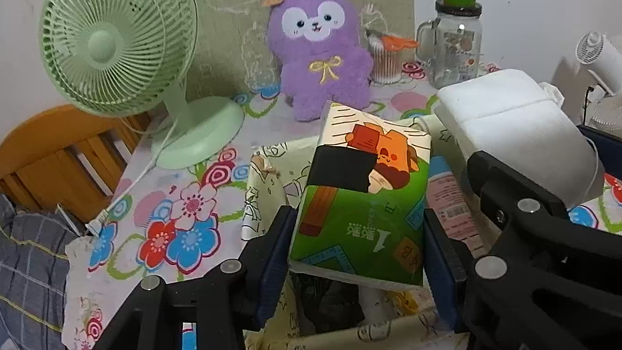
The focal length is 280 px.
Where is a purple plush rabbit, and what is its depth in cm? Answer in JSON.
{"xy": [314, 26], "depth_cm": 37.1}
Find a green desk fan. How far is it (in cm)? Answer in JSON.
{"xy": [140, 3], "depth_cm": 19.5}
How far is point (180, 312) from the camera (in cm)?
5.9
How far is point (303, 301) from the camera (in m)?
0.182
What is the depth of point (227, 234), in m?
0.268
